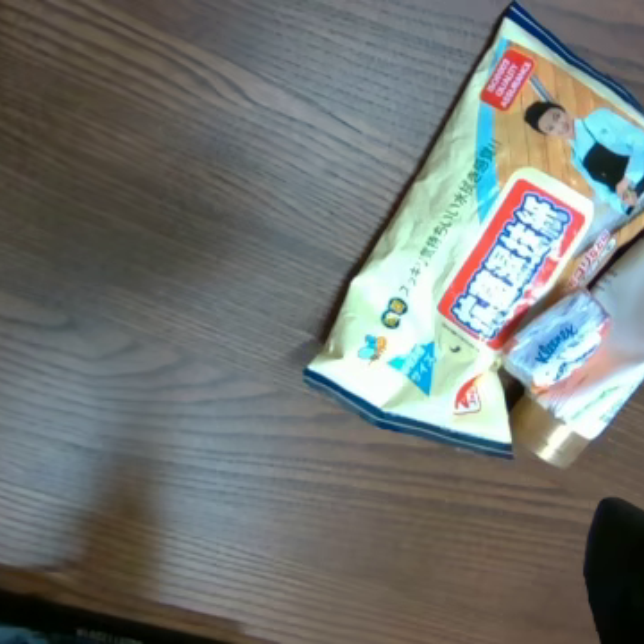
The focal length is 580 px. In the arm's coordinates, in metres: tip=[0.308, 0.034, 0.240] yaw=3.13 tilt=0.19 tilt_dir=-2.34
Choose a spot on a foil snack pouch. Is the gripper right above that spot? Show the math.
Foil snack pouch: pixel (550, 177)
Spot straight below the gripper: (218, 244)
Offset right in the picture ≈ 0.184 m
Offset up in the picture ≈ 0.040 m
Picture right, in the arm's axes = (cos(yaw), sin(yaw)) = (cos(3.13), sin(3.13)) = (-1.000, 0.012)
Picture up, in the arm's axes = (-sin(yaw), cos(yaw)) = (-0.012, -1.000)
Move = offset right × picture right + offset up × picture up = 0.184 × (-1.000, 0.012) + 0.040 × (-0.012, -1.000) = (-0.184, -0.038) m
Goal = tip + move = (0.308, 0.034) + (-0.184, -0.038) = (0.124, -0.004) m
Length of the move = √((-0.184)² + (-0.038)²) = 0.188 m
Lined up (within 0.02 m)? 0.188 ≥ 0.02, so no
